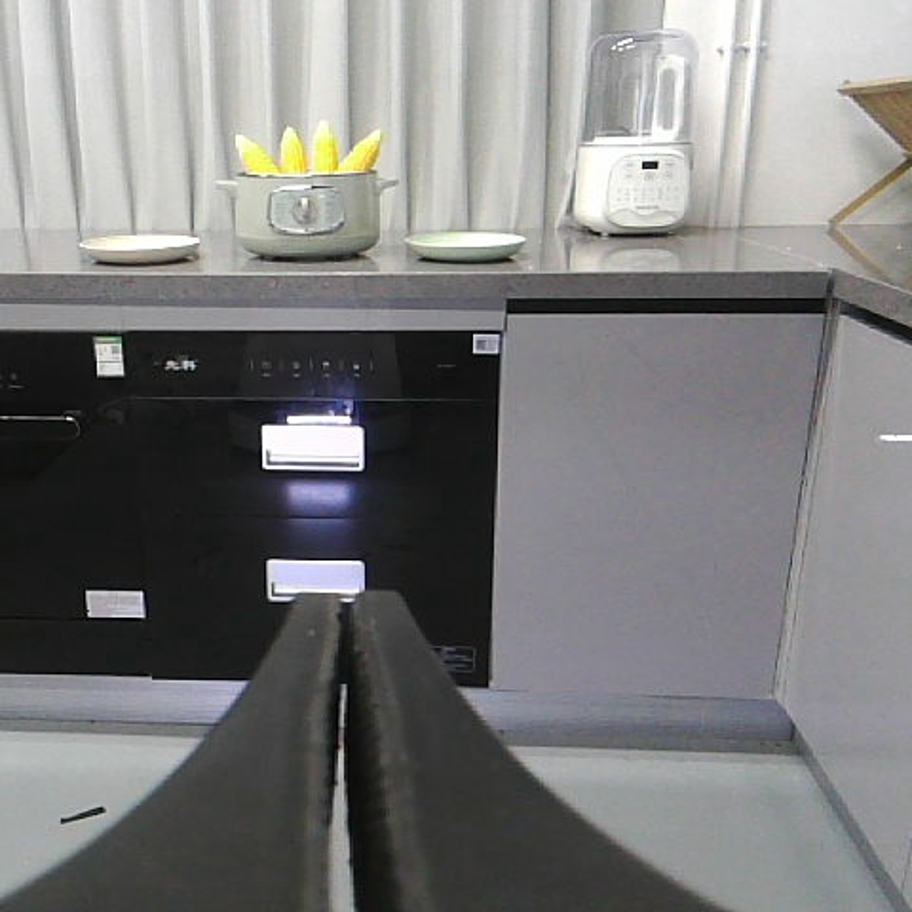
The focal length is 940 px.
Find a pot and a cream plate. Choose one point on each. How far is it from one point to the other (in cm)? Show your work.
Pot: at (293, 217), depth ≈ 147.4 cm
Cream plate: at (114, 247), depth ≈ 155.4 cm
Offset in the image plane ≈ 30.0 cm
Depth offset = 155.4 - 147.4 = 8.0 cm
Total distance = √(offset in the image plane² + depth offset²) = √(30.0² + 8.0²) = 31.0 cm
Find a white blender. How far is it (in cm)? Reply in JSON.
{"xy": [635, 152], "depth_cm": 172.0}
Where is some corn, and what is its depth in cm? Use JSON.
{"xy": [360, 160], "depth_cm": 157.6}
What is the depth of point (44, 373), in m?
1.50
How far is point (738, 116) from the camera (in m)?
1.86
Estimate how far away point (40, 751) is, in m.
1.64
